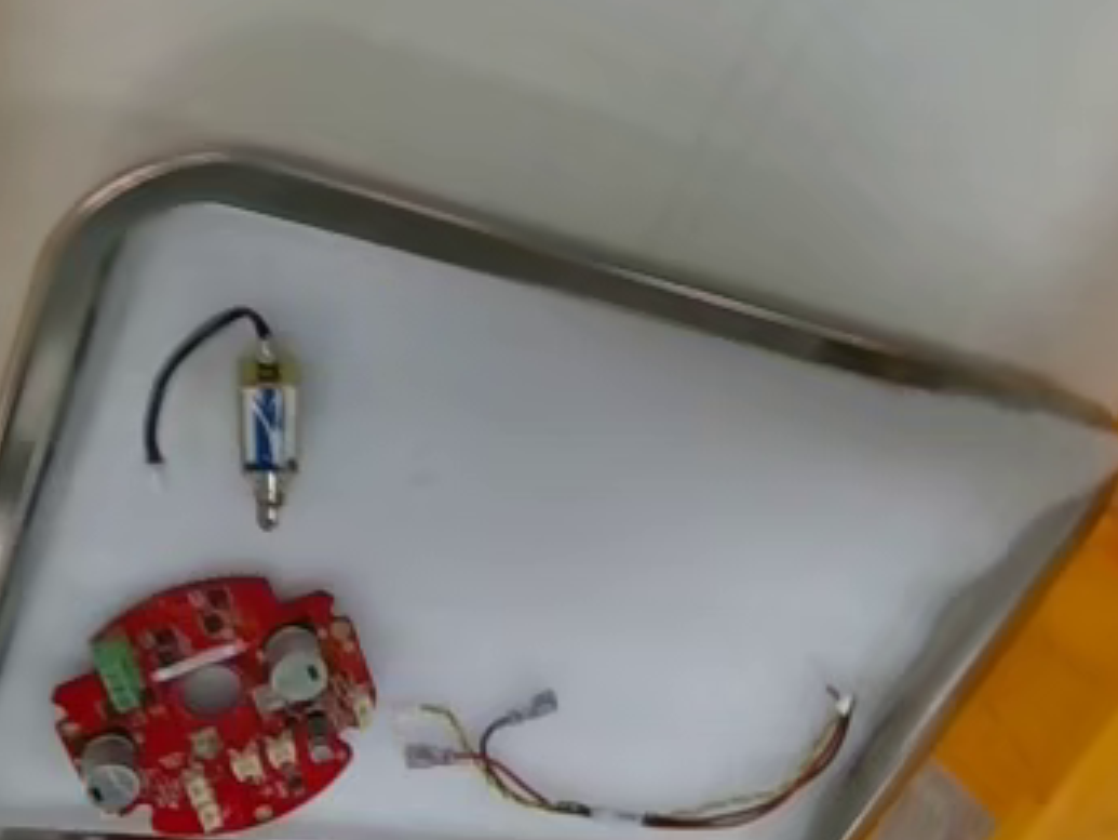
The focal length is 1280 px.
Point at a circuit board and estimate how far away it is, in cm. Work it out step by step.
Position in the image: (225, 702)
Edge pixels: (73, 754), (362, 658)
Apparent size = sqrt((362 - 73)^2 + (754 - 658)^2) = 305 px
Real size: about 8.9 cm
Distance = focal length * real size / apparent size = 1280 * 8.9 / 305 = 37.4 cm
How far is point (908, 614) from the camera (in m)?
0.45
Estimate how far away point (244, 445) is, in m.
0.33
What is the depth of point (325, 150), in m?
0.32
